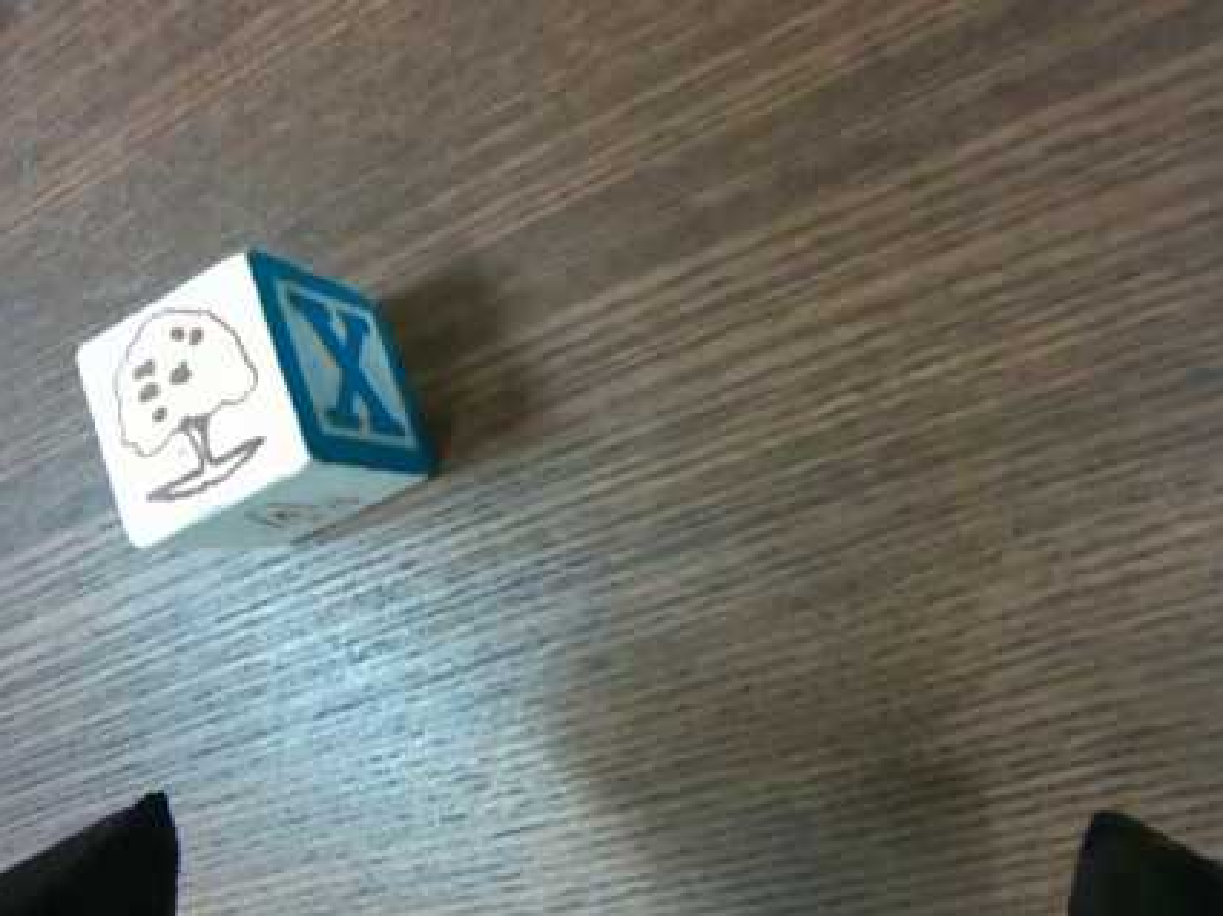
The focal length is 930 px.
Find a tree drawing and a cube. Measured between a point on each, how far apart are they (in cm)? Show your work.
Tree drawing: at (185, 377), depth ≈ 11.9 cm
Cube: at (248, 397), depth ≈ 11.6 cm
Gap in the image plane ≈ 1.0 cm
Depth gap = 11.9 − 11.6 = 0.3 cm
Straight-line distance = √(gap in the image plane² + depth gap²) = √(1.0² + 0.3²) = 1.0 cm
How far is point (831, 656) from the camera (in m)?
0.123
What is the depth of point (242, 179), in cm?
15.5
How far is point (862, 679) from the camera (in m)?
0.121
